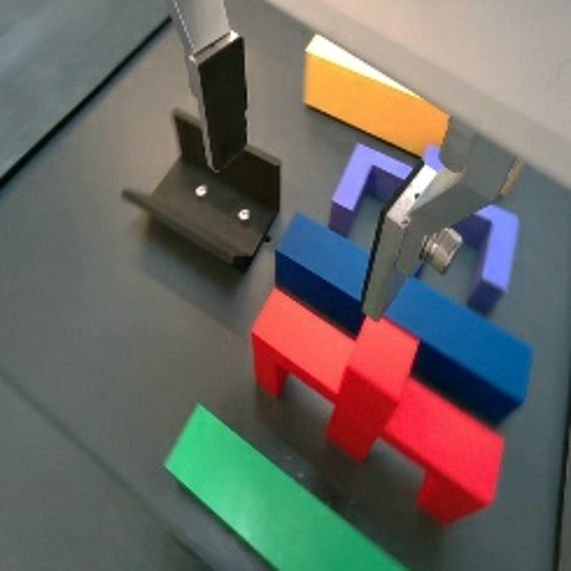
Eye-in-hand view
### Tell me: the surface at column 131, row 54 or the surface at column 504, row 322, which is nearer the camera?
The surface at column 504, row 322

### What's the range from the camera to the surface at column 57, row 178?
~0.383 m

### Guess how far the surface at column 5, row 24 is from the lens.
~0.374 m

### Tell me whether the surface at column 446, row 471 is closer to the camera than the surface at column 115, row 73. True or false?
True

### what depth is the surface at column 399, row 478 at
~0.266 m

